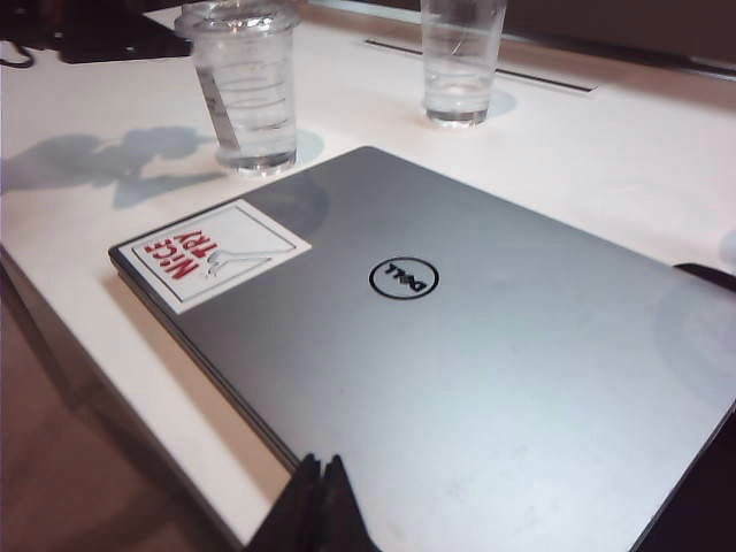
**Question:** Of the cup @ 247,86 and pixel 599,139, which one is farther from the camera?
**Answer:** Pixel 599,139.

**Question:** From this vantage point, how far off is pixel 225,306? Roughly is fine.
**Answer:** 28 cm.

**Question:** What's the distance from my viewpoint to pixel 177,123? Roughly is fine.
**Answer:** 56 cm.

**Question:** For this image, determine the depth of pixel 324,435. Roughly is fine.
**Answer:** 22 cm.

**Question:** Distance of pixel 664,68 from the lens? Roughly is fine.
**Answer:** 65 cm.

